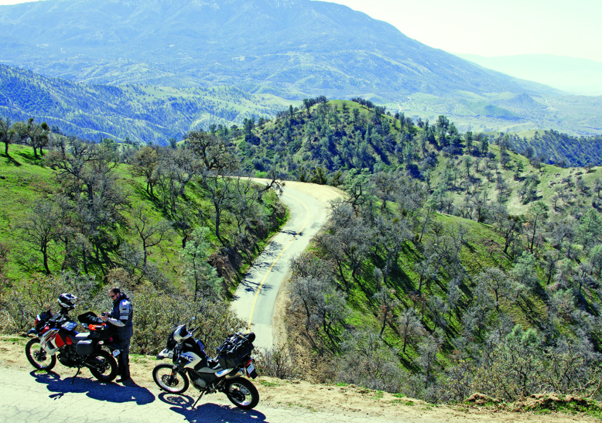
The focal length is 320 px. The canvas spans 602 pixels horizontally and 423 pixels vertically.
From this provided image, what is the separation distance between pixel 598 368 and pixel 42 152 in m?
82.2

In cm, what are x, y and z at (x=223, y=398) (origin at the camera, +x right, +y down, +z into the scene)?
(-283, 680, 1173)

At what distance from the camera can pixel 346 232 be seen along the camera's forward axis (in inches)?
1971

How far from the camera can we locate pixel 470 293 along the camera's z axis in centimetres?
5725

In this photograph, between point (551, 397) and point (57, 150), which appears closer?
point (551, 397)

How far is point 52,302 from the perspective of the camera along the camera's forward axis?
19125 mm

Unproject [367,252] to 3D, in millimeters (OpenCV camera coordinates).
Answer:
(11406, 7035, 55094)

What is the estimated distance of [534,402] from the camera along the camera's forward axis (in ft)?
40.6

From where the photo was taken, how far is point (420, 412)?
1235 centimetres

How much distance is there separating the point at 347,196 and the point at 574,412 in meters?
61.4

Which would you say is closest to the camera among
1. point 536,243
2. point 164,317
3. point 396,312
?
point 164,317

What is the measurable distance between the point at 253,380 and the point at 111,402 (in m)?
5.23

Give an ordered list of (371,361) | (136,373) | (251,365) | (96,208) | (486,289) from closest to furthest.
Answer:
(251,365) < (136,373) < (371,361) < (96,208) < (486,289)

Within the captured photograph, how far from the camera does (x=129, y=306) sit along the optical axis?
462 inches

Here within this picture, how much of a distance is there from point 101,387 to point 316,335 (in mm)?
28520

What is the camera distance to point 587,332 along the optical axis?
56.1 m

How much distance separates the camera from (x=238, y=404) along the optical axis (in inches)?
438

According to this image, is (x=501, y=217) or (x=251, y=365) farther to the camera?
(x=501, y=217)

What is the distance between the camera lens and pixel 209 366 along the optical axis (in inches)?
434

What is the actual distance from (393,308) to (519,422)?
37.5m

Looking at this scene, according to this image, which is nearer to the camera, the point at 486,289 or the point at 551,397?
the point at 551,397

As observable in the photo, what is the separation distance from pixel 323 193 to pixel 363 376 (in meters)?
55.4

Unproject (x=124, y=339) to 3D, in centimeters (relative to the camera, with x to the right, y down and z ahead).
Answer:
(-648, 468, 1182)
